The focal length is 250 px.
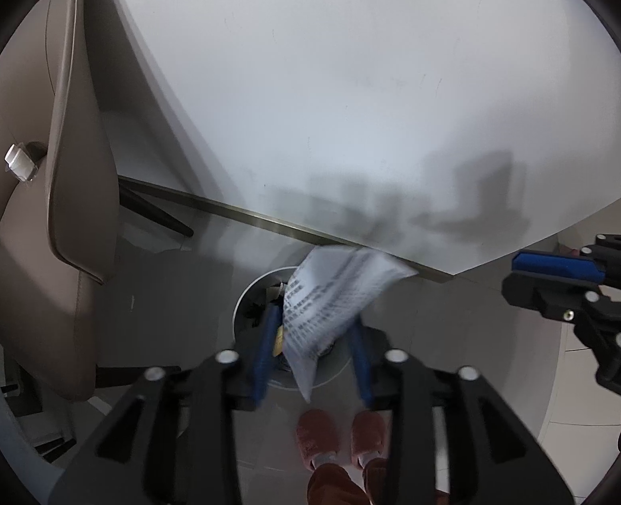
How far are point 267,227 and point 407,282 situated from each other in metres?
0.472

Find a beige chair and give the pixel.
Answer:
(70, 230)

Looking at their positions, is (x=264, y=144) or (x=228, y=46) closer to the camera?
(x=228, y=46)

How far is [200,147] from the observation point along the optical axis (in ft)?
1.425

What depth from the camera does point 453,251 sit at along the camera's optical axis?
558 millimetres

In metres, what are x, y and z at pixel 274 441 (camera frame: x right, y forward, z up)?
(-0.107, 0.568, -0.563)

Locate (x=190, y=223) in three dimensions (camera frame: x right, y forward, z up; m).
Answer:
(-0.387, 0.721, 0.091)

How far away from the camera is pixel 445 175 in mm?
332

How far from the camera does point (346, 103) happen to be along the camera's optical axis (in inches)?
10.62

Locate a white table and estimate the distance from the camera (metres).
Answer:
(349,110), 0.280 metres

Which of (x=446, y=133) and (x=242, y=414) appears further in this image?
(x=242, y=414)

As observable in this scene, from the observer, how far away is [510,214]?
34.5 centimetres

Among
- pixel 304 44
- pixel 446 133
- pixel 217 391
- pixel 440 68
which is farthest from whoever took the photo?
pixel 446 133

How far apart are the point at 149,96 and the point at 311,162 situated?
1.082ft

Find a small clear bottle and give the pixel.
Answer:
(20,162)

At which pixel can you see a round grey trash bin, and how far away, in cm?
(240, 306), 41.7 cm

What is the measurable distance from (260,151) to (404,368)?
424mm

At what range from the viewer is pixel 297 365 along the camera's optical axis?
94 mm

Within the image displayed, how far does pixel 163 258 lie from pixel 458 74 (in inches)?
32.62

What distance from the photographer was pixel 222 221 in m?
0.736

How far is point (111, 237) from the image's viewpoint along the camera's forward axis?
0.274 metres
